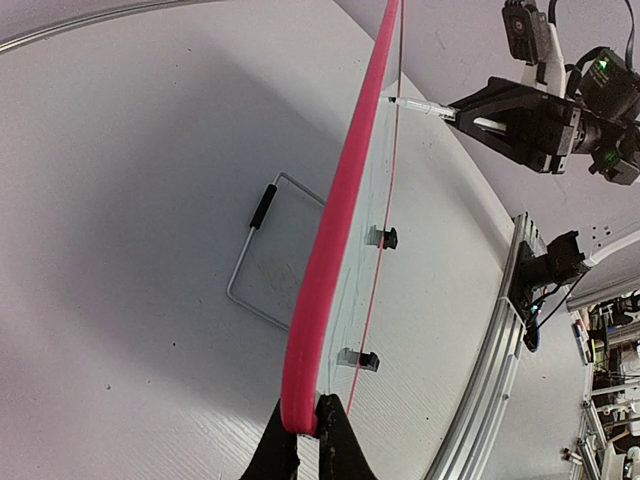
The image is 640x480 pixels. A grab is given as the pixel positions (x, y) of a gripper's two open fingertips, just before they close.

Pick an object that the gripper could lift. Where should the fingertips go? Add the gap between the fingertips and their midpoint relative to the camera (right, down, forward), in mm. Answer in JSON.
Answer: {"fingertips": [[357, 377], [366, 346]], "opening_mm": 37, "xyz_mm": [54, 135, 340]}

